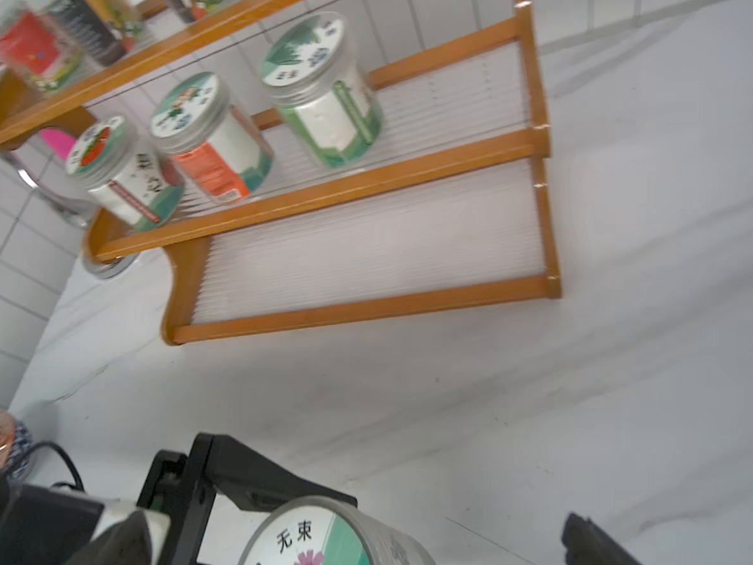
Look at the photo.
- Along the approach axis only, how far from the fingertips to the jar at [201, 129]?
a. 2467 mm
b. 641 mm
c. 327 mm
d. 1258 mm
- c
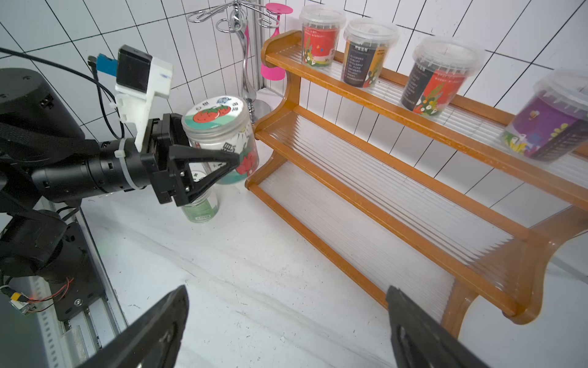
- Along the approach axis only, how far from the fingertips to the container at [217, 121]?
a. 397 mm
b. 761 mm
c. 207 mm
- c
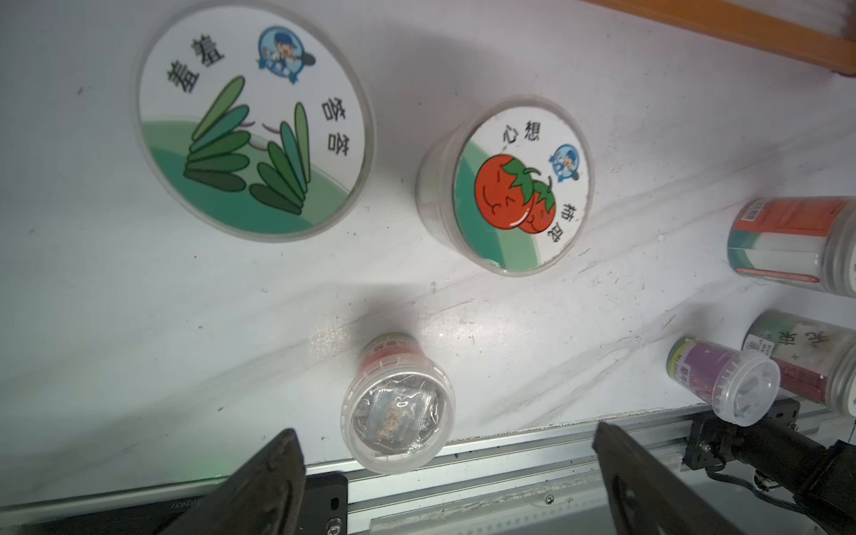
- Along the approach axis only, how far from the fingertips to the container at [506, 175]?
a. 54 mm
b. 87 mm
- b
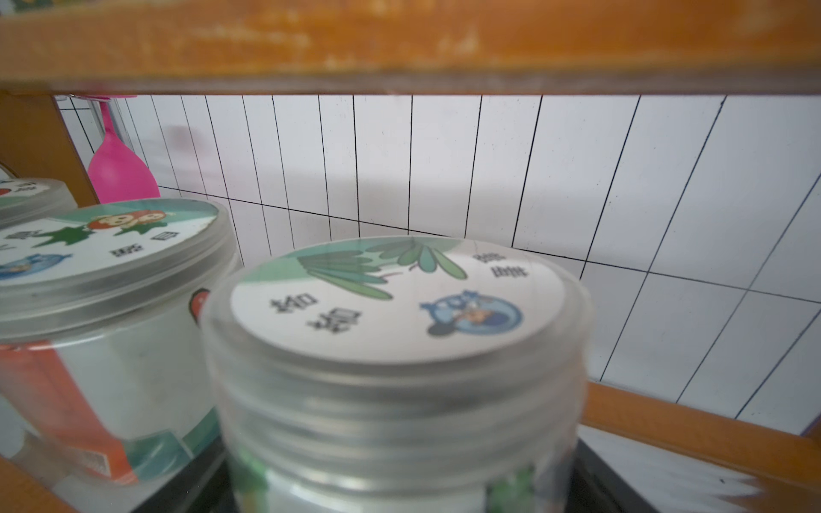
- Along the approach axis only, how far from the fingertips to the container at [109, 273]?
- 14 mm
